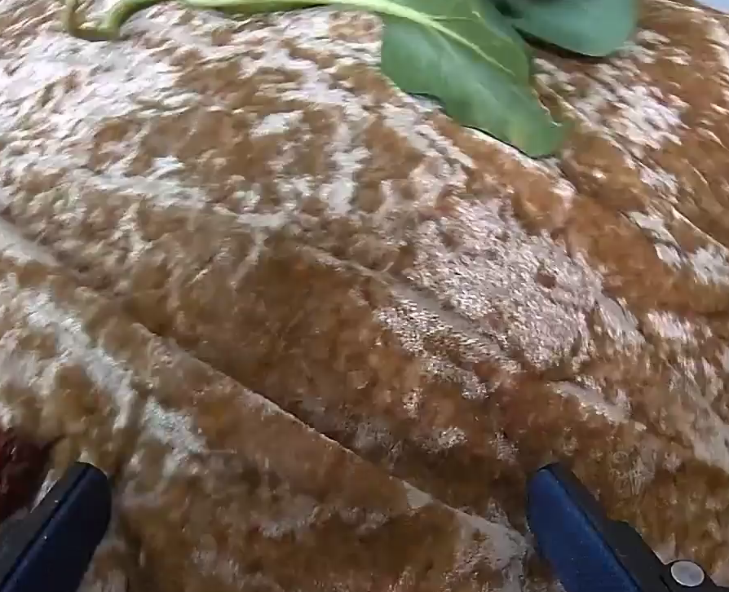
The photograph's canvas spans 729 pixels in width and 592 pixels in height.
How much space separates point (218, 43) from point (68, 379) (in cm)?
13.2

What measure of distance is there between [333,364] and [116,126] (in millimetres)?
103

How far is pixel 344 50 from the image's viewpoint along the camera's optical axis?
15.9cm

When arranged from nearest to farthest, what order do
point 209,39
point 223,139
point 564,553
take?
point 564,553
point 223,139
point 209,39

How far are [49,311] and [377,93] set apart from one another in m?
0.113

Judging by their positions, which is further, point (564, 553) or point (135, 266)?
point (135, 266)

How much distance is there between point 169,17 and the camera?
18.1 centimetres

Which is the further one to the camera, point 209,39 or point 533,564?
point 209,39

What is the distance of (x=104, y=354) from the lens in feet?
0.342

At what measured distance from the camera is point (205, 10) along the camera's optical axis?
184 millimetres

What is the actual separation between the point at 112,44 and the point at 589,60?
207mm

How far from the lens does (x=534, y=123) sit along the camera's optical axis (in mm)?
144

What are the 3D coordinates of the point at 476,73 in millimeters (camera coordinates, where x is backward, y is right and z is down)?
(-147, 37, -71)

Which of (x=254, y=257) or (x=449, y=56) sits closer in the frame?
(x=254, y=257)

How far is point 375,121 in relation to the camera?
0.139m

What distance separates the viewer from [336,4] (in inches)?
7.11

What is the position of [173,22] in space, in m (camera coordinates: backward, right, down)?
(-0.178, -0.078, -0.117)

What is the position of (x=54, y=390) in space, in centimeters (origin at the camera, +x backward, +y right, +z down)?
(-10.0, -7.2, 2.2)

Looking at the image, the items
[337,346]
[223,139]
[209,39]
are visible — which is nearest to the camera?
[337,346]

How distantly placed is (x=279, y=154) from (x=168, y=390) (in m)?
0.069

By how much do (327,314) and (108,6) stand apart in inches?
7.92

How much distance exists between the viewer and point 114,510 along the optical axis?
0.088m

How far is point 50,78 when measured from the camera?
0.517ft
